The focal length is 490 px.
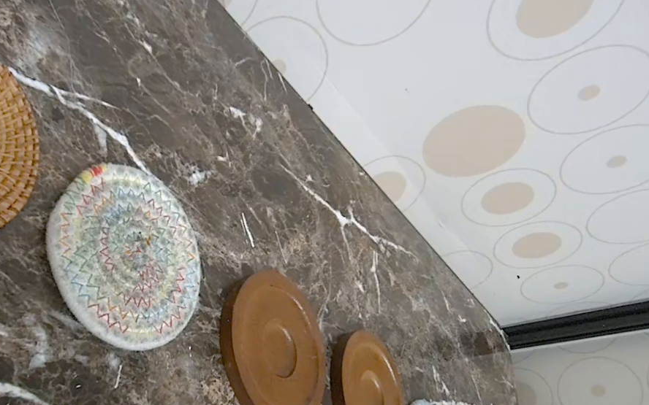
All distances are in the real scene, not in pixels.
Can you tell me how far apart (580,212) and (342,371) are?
0.463m

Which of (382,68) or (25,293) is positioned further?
(382,68)

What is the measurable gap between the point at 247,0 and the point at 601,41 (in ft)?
1.097

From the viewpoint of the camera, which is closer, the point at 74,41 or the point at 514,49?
the point at 74,41

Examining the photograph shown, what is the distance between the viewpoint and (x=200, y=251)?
32.9 centimetres

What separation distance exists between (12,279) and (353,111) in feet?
1.508

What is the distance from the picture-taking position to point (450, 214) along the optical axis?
2.449ft

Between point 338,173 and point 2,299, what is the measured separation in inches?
15.67

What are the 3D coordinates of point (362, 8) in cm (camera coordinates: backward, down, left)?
(-52.6, -17.0, -2.8)

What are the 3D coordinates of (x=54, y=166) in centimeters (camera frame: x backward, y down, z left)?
(-24.9, -2.1, 14.8)

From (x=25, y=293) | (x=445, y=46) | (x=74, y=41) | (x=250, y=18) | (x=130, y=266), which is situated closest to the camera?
(x=25, y=293)

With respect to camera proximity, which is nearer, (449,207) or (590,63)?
(590,63)

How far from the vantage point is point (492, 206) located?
2.421 feet

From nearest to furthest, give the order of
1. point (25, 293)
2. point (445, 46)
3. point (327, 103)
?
point (25, 293), point (445, 46), point (327, 103)

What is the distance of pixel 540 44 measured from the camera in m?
0.568

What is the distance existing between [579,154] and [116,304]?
585 mm

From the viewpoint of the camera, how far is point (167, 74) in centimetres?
36.1

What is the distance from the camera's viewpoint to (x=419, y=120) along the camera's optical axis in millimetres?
628

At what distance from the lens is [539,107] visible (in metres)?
0.625

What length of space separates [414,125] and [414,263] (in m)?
0.155

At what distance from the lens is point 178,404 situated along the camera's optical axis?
10.50 inches

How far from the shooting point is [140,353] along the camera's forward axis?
0.256m

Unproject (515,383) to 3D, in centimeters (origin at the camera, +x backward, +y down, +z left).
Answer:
(-92.0, 29.5, -31.2)
